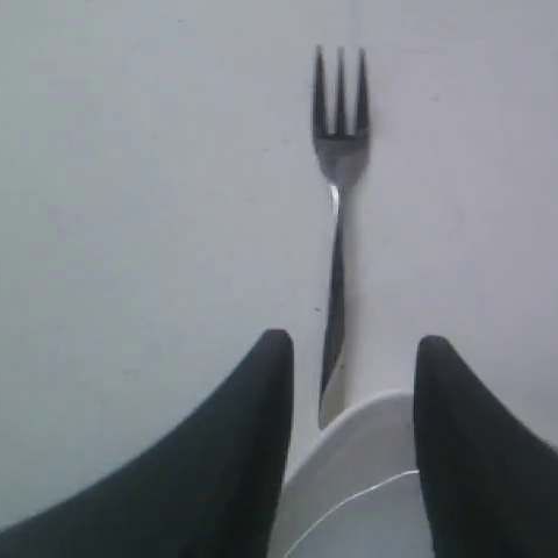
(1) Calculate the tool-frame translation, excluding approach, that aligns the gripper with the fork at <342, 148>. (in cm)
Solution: Left by 0.6 cm; up by 3.0 cm.
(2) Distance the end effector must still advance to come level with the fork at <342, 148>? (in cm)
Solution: 14.1 cm.
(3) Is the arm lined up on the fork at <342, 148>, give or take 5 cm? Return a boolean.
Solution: True
